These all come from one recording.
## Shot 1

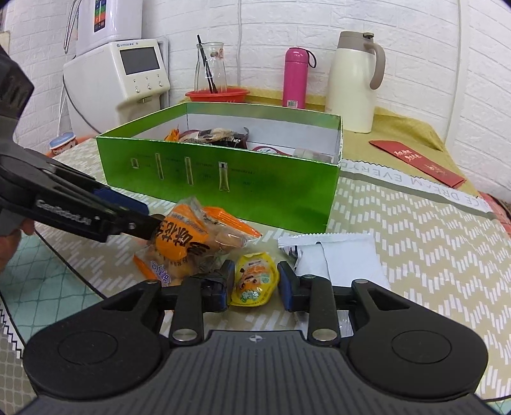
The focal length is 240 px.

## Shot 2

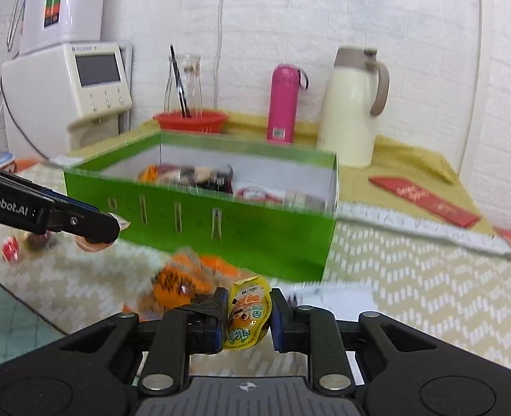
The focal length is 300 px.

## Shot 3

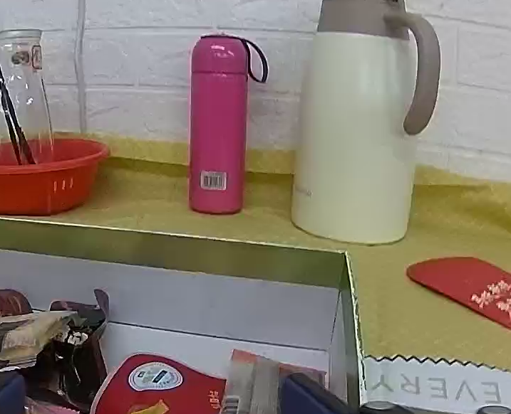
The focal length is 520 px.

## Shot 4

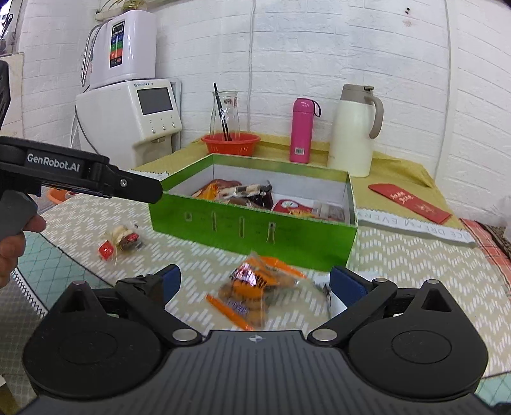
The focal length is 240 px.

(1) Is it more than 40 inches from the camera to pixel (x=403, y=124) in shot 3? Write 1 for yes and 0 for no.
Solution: 0
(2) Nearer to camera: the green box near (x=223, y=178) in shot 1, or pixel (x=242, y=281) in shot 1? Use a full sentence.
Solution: For the green box near (x=223, y=178) in shot 1 versus pixel (x=242, y=281) in shot 1, closer to the camera is pixel (x=242, y=281) in shot 1.
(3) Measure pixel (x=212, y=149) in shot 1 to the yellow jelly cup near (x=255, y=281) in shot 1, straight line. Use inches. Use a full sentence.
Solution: The direct distance between pixel (x=212, y=149) in shot 1 and the yellow jelly cup near (x=255, y=281) in shot 1 works out to 4.5 inches.
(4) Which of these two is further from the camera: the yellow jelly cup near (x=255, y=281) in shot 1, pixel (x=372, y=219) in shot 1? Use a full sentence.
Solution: Of the yellow jelly cup near (x=255, y=281) in shot 1 and pixel (x=372, y=219) in shot 1, the camera is farther from pixel (x=372, y=219) in shot 1.
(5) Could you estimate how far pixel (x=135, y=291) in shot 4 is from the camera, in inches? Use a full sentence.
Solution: The estimated depth of pixel (x=135, y=291) in shot 4 from the camera is 2.9 inches.
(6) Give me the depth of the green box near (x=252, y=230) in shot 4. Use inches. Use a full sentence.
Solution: The green box near (x=252, y=230) in shot 4 sits 10.9 inches from the camera.
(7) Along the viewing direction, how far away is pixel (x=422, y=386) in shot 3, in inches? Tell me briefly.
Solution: Pixel (x=422, y=386) in shot 3 is at a depth of 11.6 inches.
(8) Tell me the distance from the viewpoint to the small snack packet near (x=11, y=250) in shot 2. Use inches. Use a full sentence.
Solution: The photo places the small snack packet near (x=11, y=250) in shot 2 at a depth of 9.0 inches.
